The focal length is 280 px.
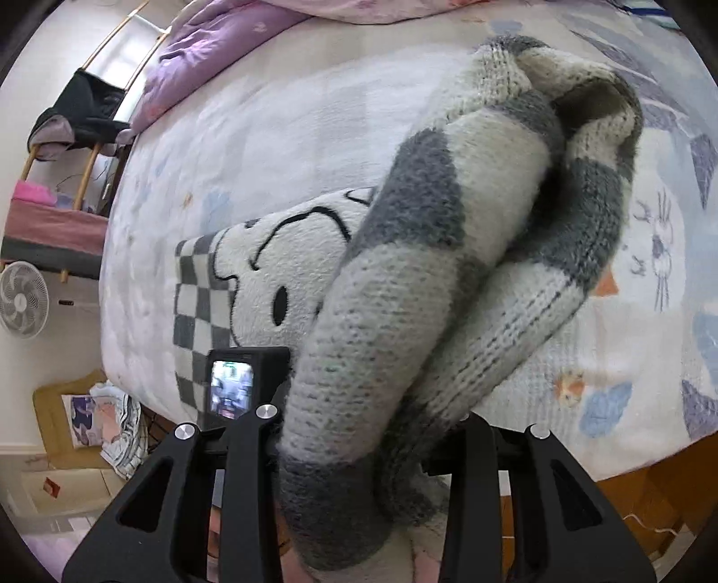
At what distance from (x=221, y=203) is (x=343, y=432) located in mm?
464

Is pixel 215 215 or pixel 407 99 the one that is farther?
pixel 215 215

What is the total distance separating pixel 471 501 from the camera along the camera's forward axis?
49mm

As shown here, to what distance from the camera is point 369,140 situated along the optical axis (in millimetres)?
319

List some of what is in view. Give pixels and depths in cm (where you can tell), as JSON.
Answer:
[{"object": "white fan", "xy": [23, 298]}, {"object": "bed", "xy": [278, 135], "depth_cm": 38.4}, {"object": "purple quilt", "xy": [216, 50]}]

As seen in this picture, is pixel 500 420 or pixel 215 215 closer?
pixel 500 420

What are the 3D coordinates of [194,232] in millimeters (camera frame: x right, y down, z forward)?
(-306, -115, 448)

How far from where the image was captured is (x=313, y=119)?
362 mm

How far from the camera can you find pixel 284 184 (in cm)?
36.4

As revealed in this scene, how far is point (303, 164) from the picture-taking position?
35.5 centimetres

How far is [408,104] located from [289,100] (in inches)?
8.67

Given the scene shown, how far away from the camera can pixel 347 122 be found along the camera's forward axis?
33.7 cm

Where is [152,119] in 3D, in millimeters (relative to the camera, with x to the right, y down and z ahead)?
(-728, -621, 631)

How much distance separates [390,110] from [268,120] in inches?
8.85

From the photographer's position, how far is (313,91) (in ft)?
1.217

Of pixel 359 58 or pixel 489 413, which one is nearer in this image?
pixel 489 413

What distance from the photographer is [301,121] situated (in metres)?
0.369

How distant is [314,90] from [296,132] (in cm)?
9.3
